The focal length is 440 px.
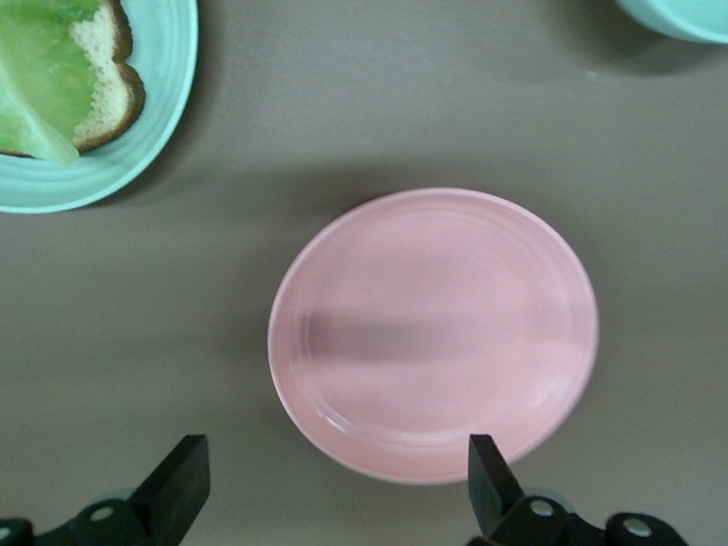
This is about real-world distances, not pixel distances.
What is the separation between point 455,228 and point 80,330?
24.6 cm

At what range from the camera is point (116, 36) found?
0.216 m

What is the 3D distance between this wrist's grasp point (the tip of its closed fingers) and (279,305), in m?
0.108

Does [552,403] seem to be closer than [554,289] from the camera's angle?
No

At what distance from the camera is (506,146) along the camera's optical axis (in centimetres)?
25.3

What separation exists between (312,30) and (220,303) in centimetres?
16.7

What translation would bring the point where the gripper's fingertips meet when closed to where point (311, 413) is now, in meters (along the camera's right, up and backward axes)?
(-0.026, -0.025, -0.120)

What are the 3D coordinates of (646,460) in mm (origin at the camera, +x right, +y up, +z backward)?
(209, -137, -327)

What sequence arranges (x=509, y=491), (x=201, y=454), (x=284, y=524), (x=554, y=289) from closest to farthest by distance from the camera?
(x=509, y=491) < (x=201, y=454) < (x=554, y=289) < (x=284, y=524)

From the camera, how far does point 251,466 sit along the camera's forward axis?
320 millimetres

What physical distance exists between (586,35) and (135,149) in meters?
0.250

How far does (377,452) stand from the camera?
0.979 feet

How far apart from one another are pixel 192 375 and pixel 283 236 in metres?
0.116

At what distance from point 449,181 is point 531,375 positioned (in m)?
0.139

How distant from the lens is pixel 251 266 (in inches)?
10.70

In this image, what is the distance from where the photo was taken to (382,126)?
0.813 ft

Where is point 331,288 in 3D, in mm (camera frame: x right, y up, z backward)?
(-22, -6, -270)

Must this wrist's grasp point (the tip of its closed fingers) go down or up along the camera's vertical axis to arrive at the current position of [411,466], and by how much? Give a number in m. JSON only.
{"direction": "down", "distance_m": 0.067}

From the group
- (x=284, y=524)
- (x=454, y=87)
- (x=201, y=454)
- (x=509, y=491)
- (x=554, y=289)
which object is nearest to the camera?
(x=509, y=491)

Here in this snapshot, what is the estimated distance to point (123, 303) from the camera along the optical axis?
0.277 metres

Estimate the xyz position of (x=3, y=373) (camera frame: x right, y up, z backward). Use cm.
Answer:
(-24.1, -6.3, -28.9)

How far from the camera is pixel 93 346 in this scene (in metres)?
0.285

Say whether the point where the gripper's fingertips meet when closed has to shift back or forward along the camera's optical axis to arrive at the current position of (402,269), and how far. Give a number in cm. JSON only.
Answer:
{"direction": "forward", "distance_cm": 10.7}

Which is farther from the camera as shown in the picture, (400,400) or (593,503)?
(593,503)

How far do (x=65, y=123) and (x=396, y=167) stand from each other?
16.5cm

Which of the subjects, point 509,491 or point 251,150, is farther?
point 251,150

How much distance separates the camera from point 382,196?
0.856ft
